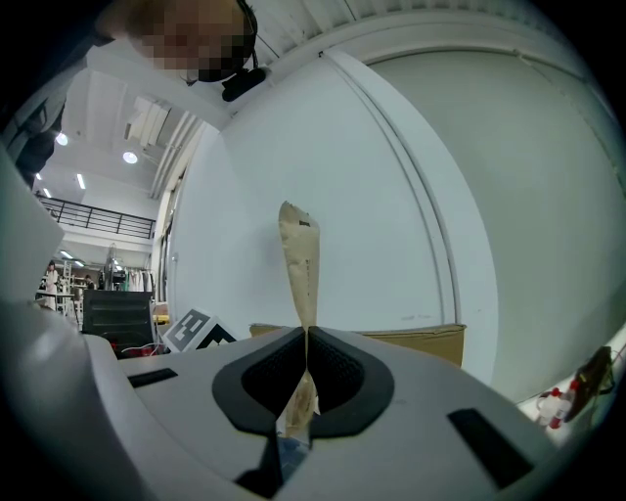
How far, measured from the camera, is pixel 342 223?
388 millimetres

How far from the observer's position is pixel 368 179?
14.62 inches

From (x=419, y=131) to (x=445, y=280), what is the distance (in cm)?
38.5

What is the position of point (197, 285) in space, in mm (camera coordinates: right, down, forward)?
(-751, 221, 802)

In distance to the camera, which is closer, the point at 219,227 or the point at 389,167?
the point at 389,167

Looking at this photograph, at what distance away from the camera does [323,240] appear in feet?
1.34

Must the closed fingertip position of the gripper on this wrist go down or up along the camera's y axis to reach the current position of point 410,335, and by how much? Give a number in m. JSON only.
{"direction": "down", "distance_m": 0.114}

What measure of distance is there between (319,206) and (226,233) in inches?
20.02

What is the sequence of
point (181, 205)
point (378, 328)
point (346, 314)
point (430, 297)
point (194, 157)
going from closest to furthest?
point (430, 297), point (378, 328), point (346, 314), point (181, 205), point (194, 157)

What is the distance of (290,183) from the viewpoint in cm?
50.9

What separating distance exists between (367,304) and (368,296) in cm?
2.1

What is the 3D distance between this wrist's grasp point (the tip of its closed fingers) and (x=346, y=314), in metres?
0.27

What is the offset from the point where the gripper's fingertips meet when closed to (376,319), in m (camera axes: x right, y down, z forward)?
(0.150, 0.103, 0.199)

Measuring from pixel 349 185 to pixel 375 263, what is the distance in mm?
230

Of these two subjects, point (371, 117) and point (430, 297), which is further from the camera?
point (371, 117)

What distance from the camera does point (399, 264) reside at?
11.92 inches

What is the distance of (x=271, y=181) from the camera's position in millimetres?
562

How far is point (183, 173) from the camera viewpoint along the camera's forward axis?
3.38 m

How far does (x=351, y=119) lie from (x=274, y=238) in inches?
20.45

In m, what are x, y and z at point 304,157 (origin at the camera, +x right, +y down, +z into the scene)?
(-0.032, -0.351, 0.498)

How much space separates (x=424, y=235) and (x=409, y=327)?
0.671ft

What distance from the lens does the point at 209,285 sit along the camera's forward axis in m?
0.70

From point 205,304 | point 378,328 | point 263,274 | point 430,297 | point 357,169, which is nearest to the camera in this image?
point 430,297

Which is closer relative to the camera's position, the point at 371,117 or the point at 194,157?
the point at 371,117

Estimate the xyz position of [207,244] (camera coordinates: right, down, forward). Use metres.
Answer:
(-0.627, -0.041, 0.773)

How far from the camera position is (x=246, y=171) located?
675 millimetres

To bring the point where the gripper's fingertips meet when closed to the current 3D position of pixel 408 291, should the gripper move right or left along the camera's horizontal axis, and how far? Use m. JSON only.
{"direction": "right", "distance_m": 0.213}
